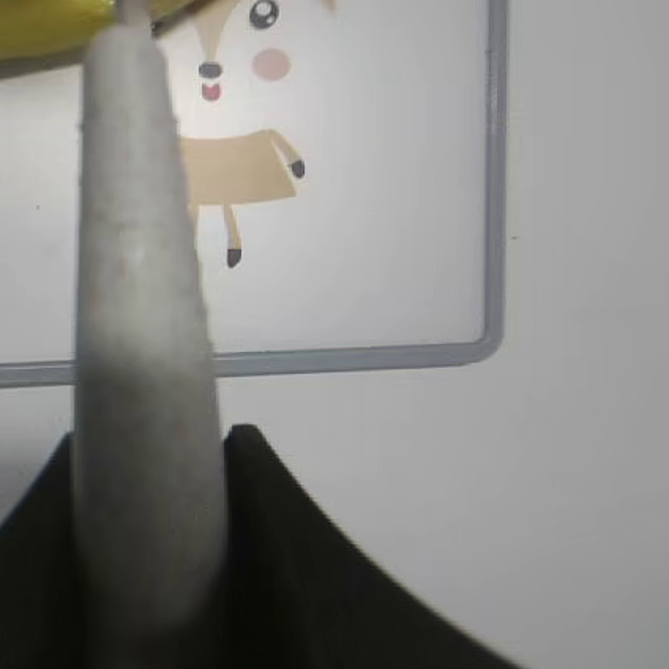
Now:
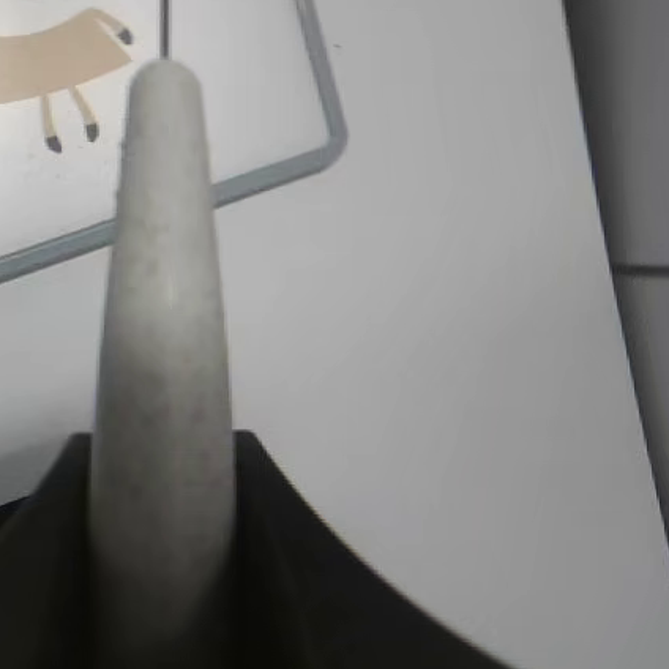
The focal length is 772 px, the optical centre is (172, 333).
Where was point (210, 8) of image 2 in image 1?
[396, 164]
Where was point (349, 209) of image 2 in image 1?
[482, 414]
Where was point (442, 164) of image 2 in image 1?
[598, 397]
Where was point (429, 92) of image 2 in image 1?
[606, 316]
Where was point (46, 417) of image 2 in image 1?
hidden
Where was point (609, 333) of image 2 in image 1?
out of view
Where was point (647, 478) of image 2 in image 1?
out of view
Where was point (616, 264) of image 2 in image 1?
out of view
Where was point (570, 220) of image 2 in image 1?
out of view
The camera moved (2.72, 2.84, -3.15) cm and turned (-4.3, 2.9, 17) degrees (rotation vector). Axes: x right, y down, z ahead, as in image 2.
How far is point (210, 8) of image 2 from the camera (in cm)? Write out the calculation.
Same point in image 1: (396, 164)
Lens distortion: small
Without the rotation = (396, 164) rotated by (4.3, -2.9, -17) degrees = (291, 52)
Shift in x = 291 - 210 = 81 px
Pixels from centre = 291 - 172 = 119 px
Depth = (focal length * move right - pixels from centre * move ahead) / shift = (772 * 2.72 - 119 * (-3.15)) / 81 = (2099.84 - (-374.85)) / 81 = 2474.69 / 81 = 30.6 cm
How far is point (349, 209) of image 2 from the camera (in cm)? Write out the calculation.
Same point in image 1: (482, 414)
Lens distortion: small
Without the rotation = (482, 414) rotated by (4.3, -2.9, -17) degrees = (439, 269)
Shift in x = 439 - 349 = 90 px
Pixels from centre = 439 - 172 = 267 px
Depth = (focal length * move right - pixels from centre * move ahead) / shift = (772 * 2.72 - 267 * (-3.15)) / 90 = (2099.84 - (-841.05)) / 90 = 2940.89 / 90 = 32.7 cm
